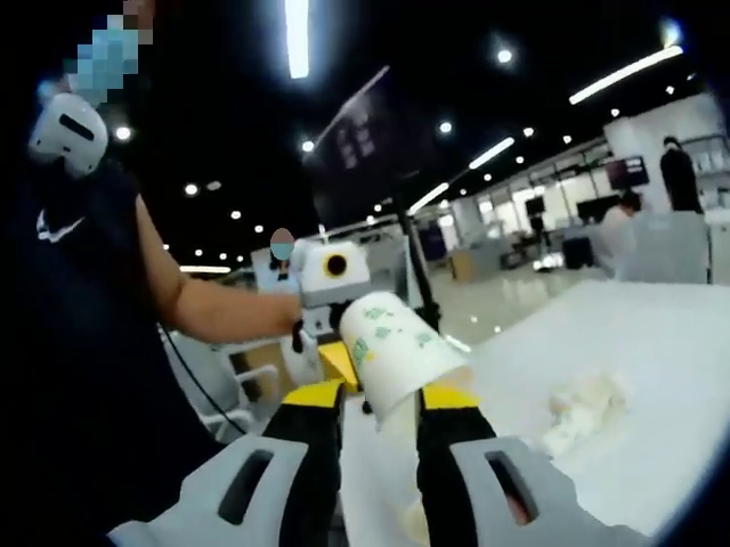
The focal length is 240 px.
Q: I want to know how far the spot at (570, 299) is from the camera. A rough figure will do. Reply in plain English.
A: Close to 0.7 m.
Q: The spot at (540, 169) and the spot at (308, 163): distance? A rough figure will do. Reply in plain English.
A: About 5.8 m.
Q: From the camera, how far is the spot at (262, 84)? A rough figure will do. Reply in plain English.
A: Approximately 1.5 m.
